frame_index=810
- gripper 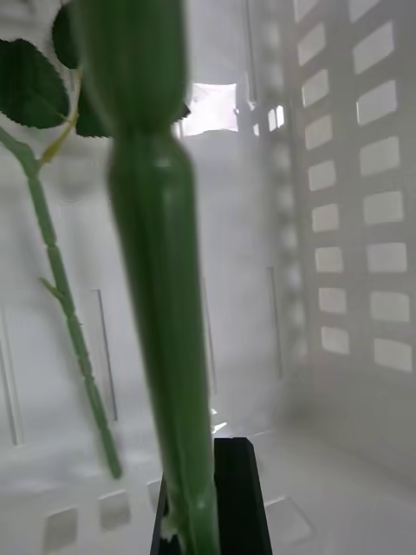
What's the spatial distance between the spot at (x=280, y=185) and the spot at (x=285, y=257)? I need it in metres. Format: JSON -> {"estimate_m": 0.046}
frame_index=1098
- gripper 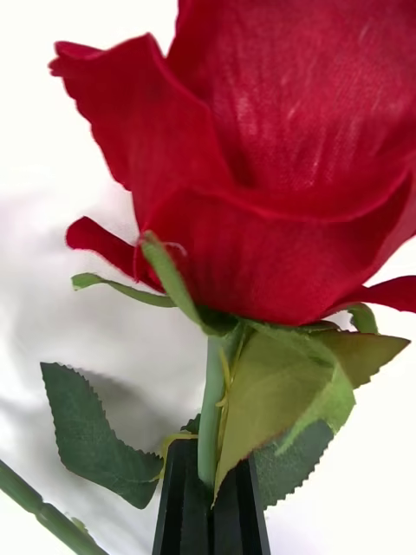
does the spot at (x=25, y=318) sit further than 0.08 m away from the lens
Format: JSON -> {"estimate": true}
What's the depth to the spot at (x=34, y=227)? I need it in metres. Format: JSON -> {"estimate_m": 0.116}
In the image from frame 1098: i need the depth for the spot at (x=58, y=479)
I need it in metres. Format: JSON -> {"estimate_m": 0.123}
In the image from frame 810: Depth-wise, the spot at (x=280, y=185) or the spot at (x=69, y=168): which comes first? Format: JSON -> {"estimate": "spot at (x=69, y=168)"}
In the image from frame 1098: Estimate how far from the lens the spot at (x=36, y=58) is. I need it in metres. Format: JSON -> {"estimate_m": 0.111}
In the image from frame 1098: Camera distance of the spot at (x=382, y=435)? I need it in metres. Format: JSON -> {"estimate_m": 0.116}
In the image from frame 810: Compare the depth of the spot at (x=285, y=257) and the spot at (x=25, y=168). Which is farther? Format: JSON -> {"estimate": "spot at (x=285, y=257)"}
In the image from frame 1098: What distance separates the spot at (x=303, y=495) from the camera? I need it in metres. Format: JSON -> {"estimate_m": 0.119}
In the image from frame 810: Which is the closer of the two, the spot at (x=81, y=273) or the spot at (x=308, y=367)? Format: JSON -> {"estimate": "spot at (x=81, y=273)"}
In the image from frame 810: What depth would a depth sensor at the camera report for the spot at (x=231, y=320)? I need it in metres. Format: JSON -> {"estimate_m": 0.212}
